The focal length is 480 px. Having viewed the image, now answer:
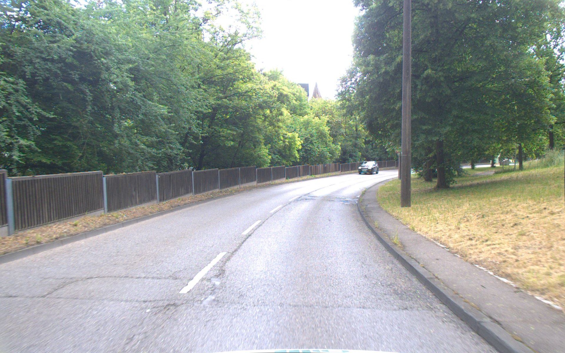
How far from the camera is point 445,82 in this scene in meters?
22.1

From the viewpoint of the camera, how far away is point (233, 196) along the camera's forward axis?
2435cm

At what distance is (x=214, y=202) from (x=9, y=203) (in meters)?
12.0

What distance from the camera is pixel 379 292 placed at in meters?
6.36

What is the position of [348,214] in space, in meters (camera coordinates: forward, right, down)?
(17.65, 2.29, 1.45)

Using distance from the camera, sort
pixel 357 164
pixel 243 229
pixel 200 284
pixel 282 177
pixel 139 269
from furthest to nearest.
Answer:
pixel 357 164
pixel 282 177
pixel 243 229
pixel 139 269
pixel 200 284

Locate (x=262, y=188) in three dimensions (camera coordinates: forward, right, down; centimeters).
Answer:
(3165, -166, 94)

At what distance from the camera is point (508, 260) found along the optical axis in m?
7.37

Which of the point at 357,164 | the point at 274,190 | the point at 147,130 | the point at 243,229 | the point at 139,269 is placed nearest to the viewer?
the point at 139,269

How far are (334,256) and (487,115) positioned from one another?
1597 cm

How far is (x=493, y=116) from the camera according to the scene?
26360mm

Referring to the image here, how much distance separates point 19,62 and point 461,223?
14297 mm

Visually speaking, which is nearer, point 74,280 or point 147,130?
point 74,280

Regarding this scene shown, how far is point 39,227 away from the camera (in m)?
9.68

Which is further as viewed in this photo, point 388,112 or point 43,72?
point 388,112

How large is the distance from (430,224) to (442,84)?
11.5 metres

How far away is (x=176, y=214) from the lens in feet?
52.2

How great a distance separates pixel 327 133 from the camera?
185 feet

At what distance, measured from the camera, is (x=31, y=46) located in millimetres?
15069

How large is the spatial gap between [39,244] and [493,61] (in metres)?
20.7

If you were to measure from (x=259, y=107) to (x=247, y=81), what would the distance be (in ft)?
5.91

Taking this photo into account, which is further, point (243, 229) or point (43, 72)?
point (43, 72)

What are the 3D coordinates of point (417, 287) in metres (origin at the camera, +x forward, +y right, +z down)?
(6.68, 1.84, 1.53)
